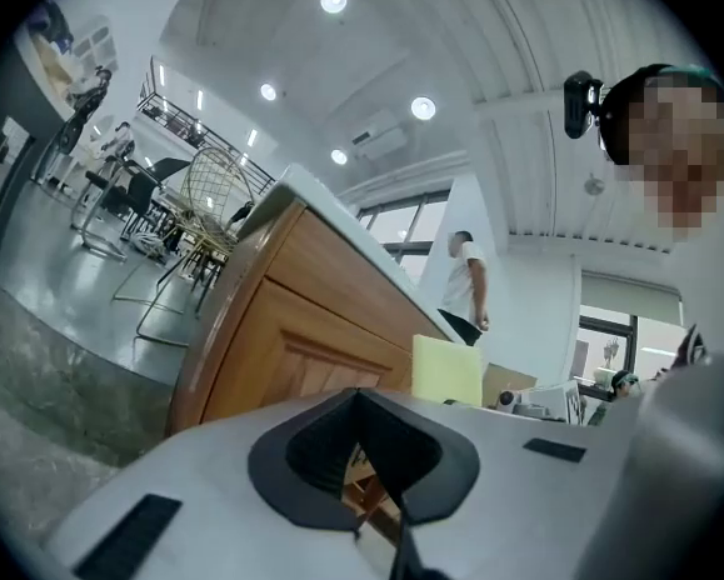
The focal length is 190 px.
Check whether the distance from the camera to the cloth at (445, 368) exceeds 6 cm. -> yes
